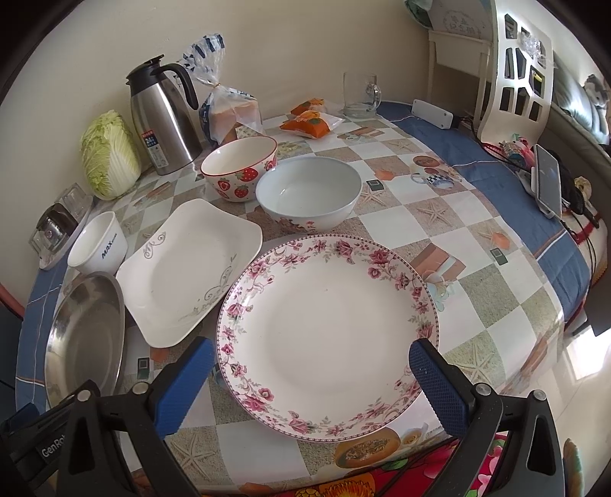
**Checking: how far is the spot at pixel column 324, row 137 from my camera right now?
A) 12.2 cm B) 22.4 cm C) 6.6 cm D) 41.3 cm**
D

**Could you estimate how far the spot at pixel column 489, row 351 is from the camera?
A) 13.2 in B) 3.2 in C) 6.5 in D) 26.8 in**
C

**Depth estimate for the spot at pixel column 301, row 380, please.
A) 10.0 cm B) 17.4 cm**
B

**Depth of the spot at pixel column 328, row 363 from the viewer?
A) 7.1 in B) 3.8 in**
A

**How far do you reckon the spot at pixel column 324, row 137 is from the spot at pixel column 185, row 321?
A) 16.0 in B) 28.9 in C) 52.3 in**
A

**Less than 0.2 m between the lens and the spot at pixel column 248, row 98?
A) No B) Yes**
A

